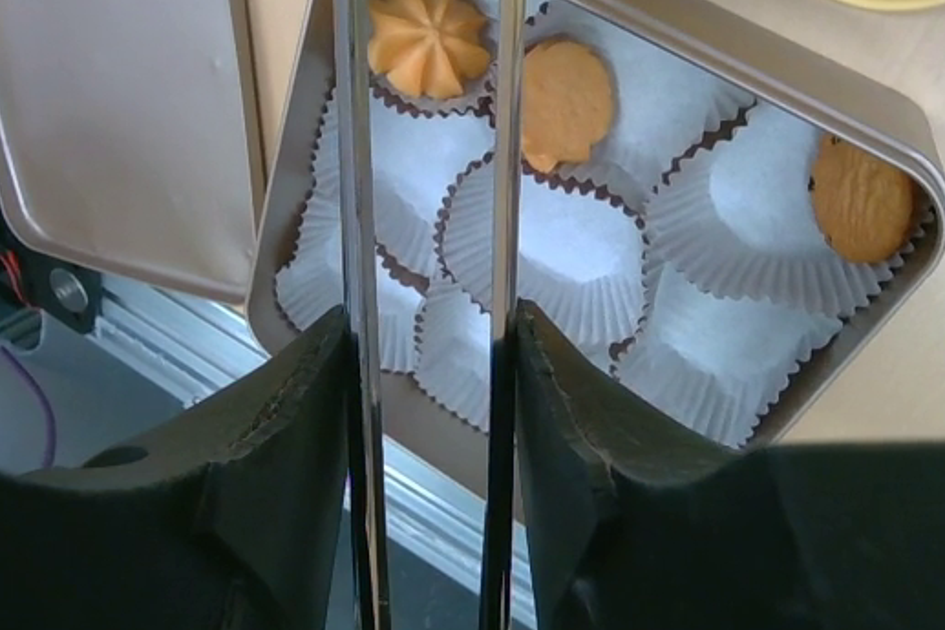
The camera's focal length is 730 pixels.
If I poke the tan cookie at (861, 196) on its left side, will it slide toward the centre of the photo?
No.

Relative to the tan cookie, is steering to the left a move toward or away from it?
Away from.

